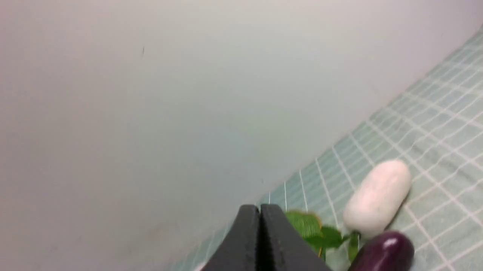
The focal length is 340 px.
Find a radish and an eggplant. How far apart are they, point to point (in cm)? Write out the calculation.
Radish: at (378, 198), depth ≈ 41.8 cm
Eggplant: at (386, 253), depth ≈ 34.6 cm
Gap across the image ≈ 4.8 cm
Depth gap = 41.8 - 34.6 = 7.2 cm
Straight-line distance = √(gap across the image² + depth gap²) = √(4.8² + 7.2²) = 8.7 cm
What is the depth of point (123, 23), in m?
0.64
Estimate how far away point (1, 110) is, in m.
0.69
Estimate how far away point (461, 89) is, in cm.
56.5
